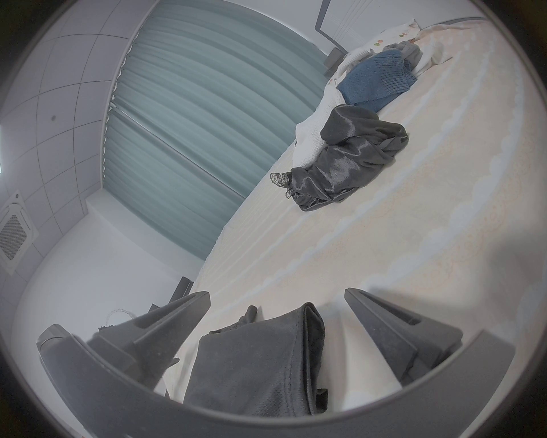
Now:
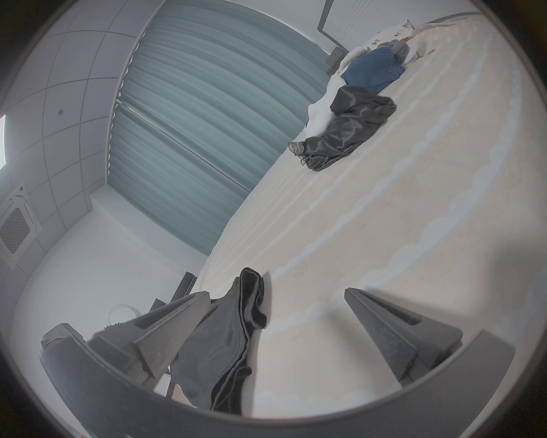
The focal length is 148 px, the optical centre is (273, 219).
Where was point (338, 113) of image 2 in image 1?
[331, 144]
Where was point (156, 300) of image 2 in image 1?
[153, 305]
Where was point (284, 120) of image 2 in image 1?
[280, 125]
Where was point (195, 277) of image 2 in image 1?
[191, 282]
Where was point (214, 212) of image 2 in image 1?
[210, 218]
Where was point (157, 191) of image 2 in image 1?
[152, 196]
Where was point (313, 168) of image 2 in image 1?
[299, 206]
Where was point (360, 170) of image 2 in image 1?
[350, 239]
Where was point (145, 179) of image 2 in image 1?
[140, 184]
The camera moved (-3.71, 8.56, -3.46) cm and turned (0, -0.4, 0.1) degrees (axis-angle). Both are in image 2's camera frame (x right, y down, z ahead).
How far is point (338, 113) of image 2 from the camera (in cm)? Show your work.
Same point in image 1: (331, 144)
Lens distortion: too large to triangulate
Depth ≈ 21.9 cm
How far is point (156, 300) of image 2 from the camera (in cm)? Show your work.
Same point in image 1: (153, 305)
Lens distortion: too large to triangulate
Depth ≈ 162.7 cm
